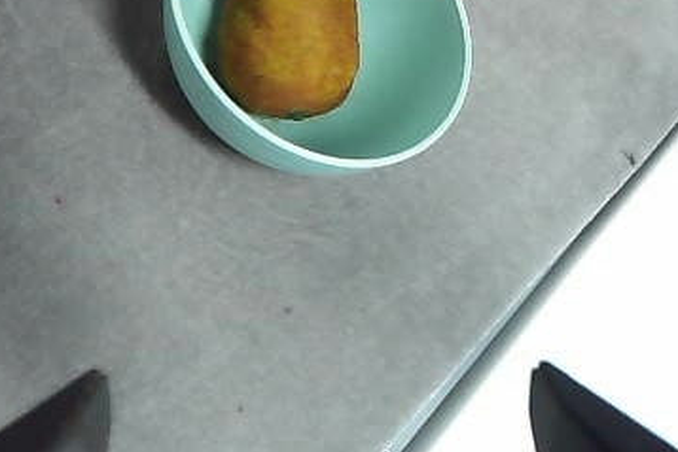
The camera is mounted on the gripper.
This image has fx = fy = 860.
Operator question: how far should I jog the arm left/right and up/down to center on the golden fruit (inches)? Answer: Lining the jaws up with the golden fruit requires a translation of 0.5 inches left and 0.6 inches up.
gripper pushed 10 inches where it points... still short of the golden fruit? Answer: no
